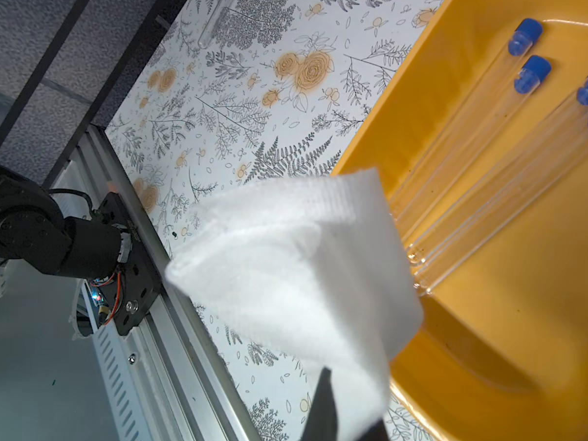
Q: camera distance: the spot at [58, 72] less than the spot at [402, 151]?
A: No
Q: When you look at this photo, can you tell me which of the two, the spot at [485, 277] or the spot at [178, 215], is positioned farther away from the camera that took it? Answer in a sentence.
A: That would be the spot at [178, 215].
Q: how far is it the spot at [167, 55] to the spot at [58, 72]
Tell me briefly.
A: Somewhere around 19 centimetres.
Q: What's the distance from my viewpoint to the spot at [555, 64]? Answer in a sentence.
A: Its depth is about 19 centimetres.
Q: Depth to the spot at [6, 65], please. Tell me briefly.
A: Roughly 55 centimetres.
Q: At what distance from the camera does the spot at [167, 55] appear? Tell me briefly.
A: Maybe 54 centimetres.
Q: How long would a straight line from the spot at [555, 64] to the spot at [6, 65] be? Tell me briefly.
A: 71 centimetres
